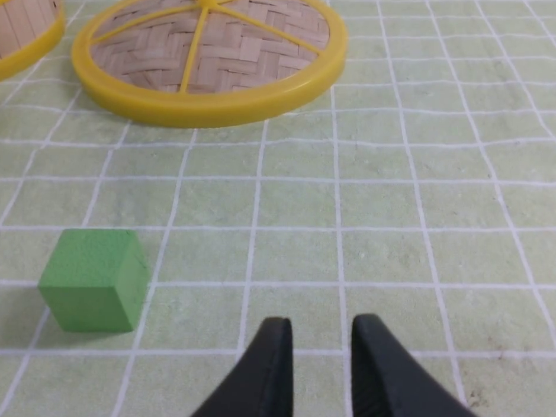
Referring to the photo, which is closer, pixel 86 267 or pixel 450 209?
pixel 86 267

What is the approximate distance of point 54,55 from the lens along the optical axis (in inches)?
18.30

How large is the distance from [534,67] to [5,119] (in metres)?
0.403

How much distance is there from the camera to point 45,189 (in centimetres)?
33.4

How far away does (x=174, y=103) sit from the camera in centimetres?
37.6

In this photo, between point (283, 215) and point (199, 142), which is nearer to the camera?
point (283, 215)

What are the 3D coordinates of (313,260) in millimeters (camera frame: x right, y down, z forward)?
(19, 28, 283)

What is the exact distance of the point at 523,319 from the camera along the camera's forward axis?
0.251m

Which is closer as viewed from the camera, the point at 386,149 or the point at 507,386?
the point at 507,386

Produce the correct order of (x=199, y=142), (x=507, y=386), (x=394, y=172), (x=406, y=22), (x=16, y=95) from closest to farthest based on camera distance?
(x=507, y=386) < (x=394, y=172) < (x=199, y=142) < (x=16, y=95) < (x=406, y=22)

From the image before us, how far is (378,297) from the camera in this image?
26.4 centimetres

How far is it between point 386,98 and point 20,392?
30.0 cm

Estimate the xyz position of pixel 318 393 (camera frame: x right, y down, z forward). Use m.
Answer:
(0.017, 0.079, 0.228)

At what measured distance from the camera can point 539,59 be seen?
43.6 centimetres

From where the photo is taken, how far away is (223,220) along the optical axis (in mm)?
308

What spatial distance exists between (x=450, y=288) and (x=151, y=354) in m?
0.147

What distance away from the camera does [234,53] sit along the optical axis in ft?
1.332

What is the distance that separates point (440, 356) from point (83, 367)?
0.160 meters

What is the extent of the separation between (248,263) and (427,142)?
0.512 ft

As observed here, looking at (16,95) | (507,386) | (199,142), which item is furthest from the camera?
(16,95)

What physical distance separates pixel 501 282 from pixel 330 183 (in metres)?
0.115

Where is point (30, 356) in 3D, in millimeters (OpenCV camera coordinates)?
(-112, 67, 248)

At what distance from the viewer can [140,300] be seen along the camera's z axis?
0.263 metres
